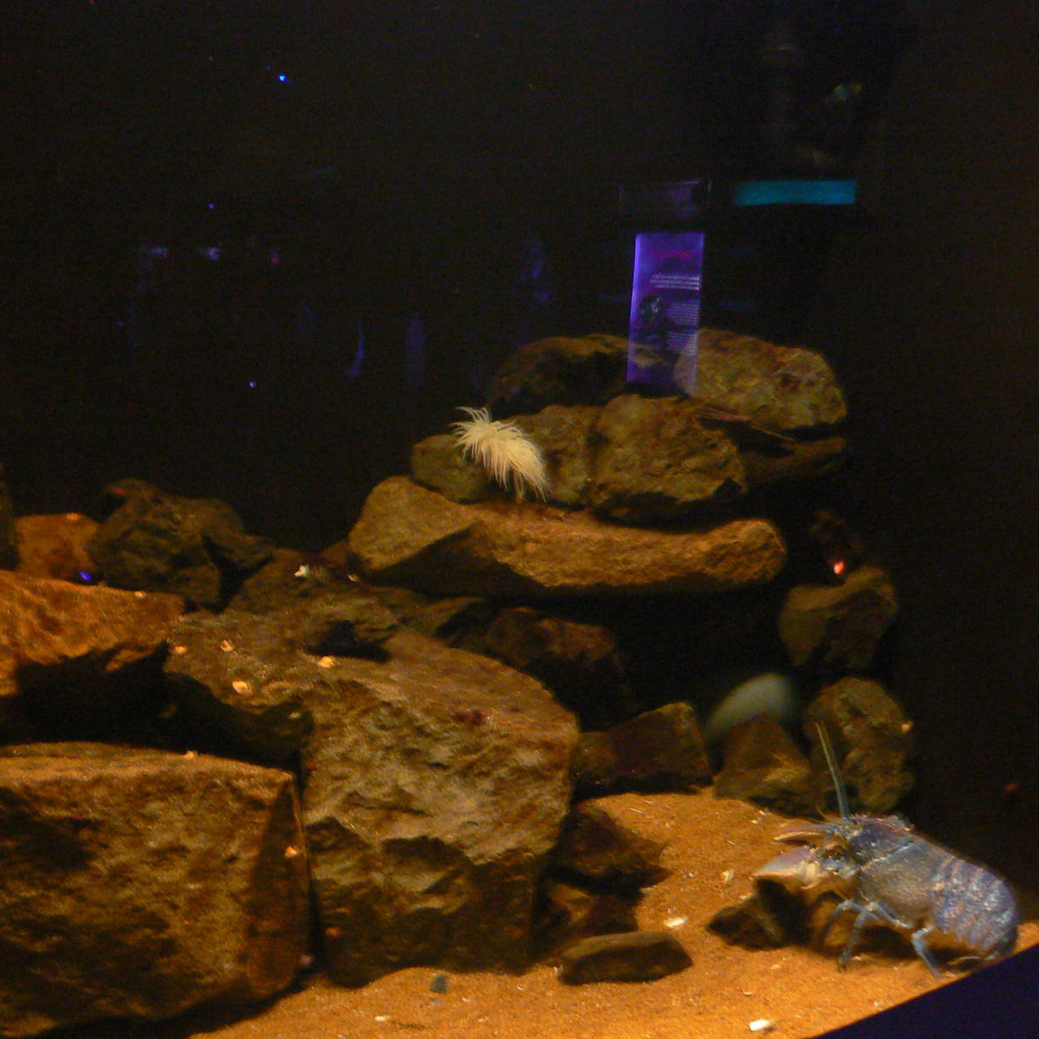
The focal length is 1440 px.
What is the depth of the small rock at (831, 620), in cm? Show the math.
Edge pixels: (778, 615), (895, 615)
Actual size ≈ 18.3 cm
Size in pixels = 895 − 778 = 117 px
Depth = focal length × actual size / size in pixels = 1440 × 18.3 / 117 = 225.2 cm
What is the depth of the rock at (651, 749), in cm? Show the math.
Edge pixels: (574, 774), (705, 743)
Actual size ≈ 19.0 cm
Size in pixels = √((705 − 574)² + (774 − 743)²) = 135 px
Depth = focal length × actual size / size in pixels = 1440 × 19.0 / 135 = 202.7 cm
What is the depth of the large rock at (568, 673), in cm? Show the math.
Edge pixels: (499, 612), (638, 710)
Actual size ≈ 24.6 cm
Size in pixels = √((638 − 499)² + (710 − 612)²) = 170 px
Depth = focal length × actual size / size in pixels = 1440 × 24.6 / 170 = 208.4 cm
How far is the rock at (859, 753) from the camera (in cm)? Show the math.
Edge pixels: (858, 677), (858, 811)
Actual size ≈ 18.8 cm
Size in pixels = 811 − 677 = 134 px
Depth = focal length × actual size / size in pixels = 1440 × 18.8 / 134 = 202.0 cm
